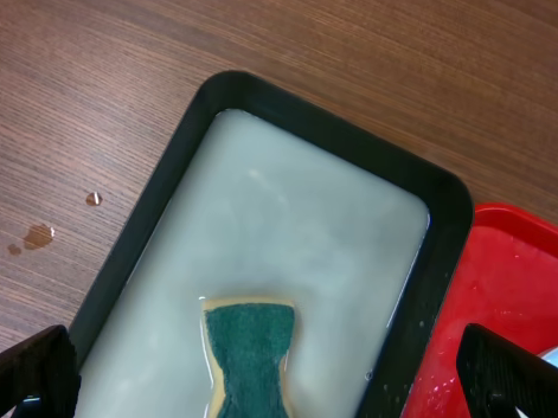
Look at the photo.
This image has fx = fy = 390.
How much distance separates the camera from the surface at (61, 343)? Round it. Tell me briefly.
Seen from the camera, the surface at (61, 343) lies at a depth of 9 cm.
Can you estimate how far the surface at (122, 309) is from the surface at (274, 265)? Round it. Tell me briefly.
As the crow flies, the surface at (274, 265) to the surface at (122, 309) is 10 cm.
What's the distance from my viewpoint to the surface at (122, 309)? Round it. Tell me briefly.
From the lens, the surface at (122, 309) is about 24 cm away.
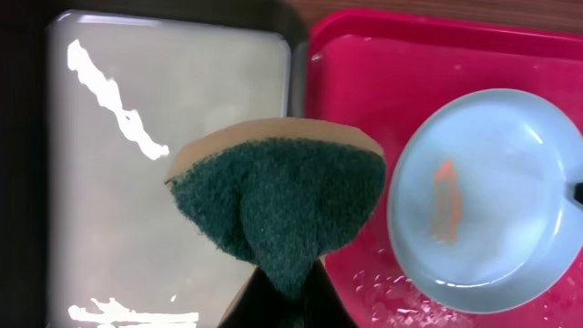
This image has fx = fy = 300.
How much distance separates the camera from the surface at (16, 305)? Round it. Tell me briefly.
Seen from the camera, the surface at (16, 305) lies at a depth of 20 cm.
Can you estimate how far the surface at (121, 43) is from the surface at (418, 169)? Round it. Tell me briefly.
As the crow flies, the surface at (418, 169) to the surface at (121, 43) is 25 cm.
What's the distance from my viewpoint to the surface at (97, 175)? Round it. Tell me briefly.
From the lens, the surface at (97, 175) is about 22 cm away.
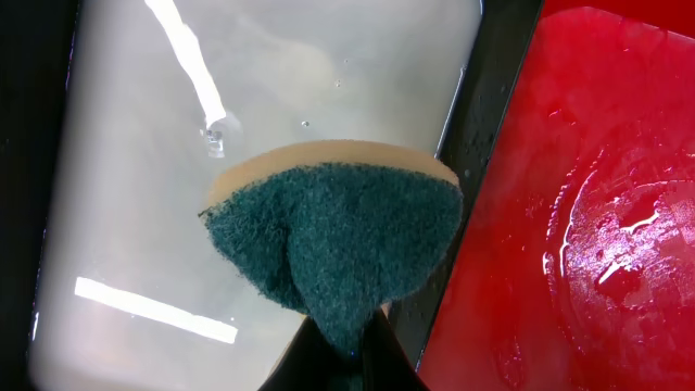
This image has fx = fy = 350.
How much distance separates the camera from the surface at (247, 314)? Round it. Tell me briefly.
Seen from the camera, the surface at (247, 314) lies at a depth of 18 cm.
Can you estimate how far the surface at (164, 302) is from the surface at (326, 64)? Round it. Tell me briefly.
As the crow flies, the surface at (326, 64) to the surface at (164, 302) is 14 cm.
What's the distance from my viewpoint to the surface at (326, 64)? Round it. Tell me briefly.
From the lens, the surface at (326, 64) is about 16 cm away.
